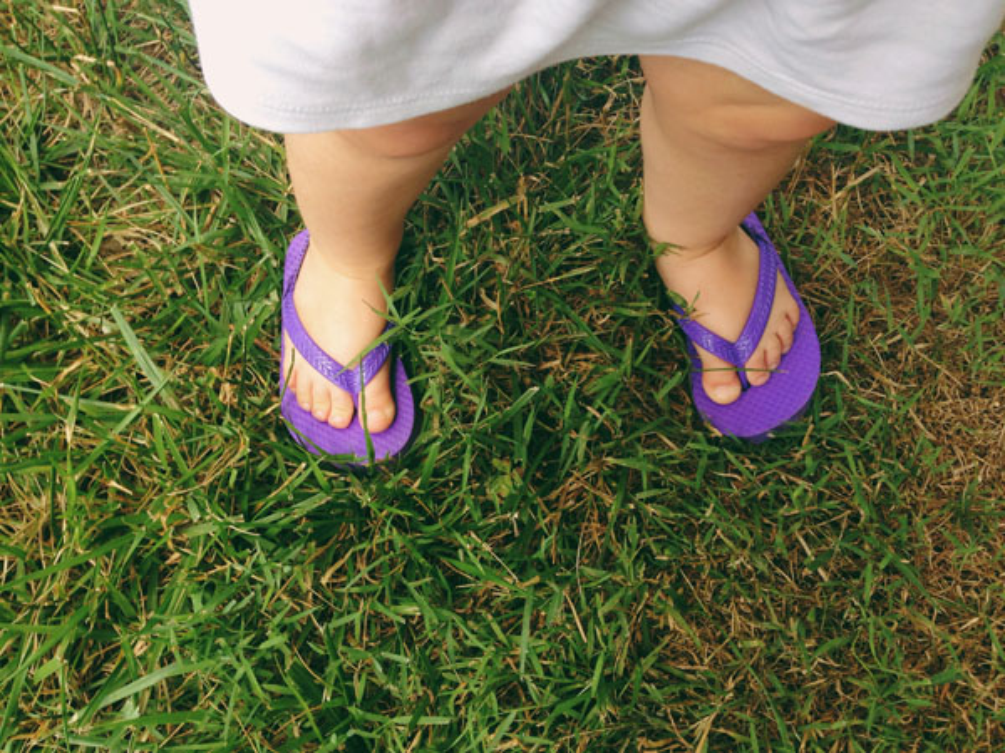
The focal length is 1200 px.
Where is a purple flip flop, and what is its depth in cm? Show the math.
Pixel: (344, 380)
Edge pixels: (287, 251), (376, 459)
Apparent size = √((376 − 287)² + (459 − 251)²) = 226 px
Physical size ≈ 11.5 cm
Depth = focal length × physical size ÷ apparent size = 1200 × 11.5 ÷ 226 = 61.1 cm
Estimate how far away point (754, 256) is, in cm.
63.8
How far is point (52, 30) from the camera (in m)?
0.664
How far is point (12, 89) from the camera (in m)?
0.652
